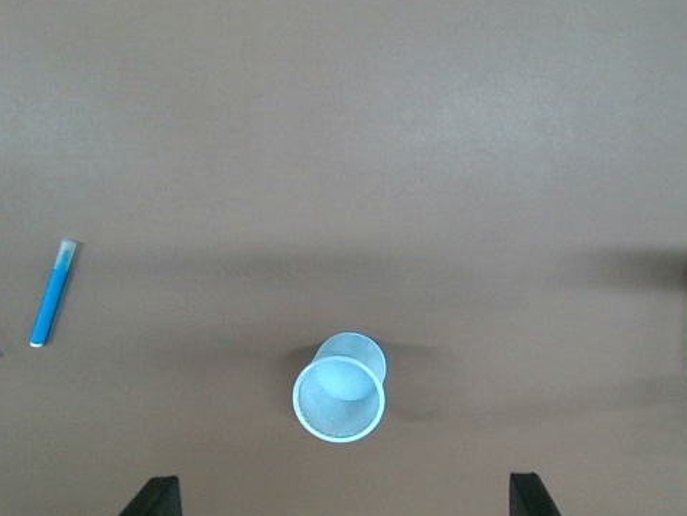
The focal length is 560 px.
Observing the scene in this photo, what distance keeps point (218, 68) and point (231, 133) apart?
0.067m

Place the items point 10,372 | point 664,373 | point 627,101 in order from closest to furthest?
1. point 627,101
2. point 664,373
3. point 10,372

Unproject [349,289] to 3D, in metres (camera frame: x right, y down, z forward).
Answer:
(0.008, 0.036, 0.622)

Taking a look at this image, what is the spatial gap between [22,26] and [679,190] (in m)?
0.713

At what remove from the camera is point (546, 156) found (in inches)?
22.70

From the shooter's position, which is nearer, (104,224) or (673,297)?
(673,297)

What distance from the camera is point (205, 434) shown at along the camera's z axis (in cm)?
66.8

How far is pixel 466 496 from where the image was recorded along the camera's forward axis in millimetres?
643

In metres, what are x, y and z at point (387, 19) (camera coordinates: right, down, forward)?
(0.046, -0.242, 0.575)

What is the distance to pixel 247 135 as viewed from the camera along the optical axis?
1.997 ft

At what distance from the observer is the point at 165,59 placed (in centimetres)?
60.7

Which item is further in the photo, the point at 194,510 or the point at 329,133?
the point at 194,510

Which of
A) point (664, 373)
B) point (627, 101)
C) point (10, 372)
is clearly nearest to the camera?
point (627, 101)

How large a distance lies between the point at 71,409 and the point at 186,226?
27.0 cm

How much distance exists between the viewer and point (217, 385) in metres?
0.657

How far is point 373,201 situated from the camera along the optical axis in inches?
23.78

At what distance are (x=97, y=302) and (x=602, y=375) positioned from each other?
580 millimetres

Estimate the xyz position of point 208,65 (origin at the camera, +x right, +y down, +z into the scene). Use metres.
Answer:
(-0.140, -0.200, 0.603)

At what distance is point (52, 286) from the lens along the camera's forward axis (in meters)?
0.650

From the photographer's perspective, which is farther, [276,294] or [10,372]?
[10,372]

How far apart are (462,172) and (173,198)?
0.315 m

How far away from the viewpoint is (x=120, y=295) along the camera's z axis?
0.653 m

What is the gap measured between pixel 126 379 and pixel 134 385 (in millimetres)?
12
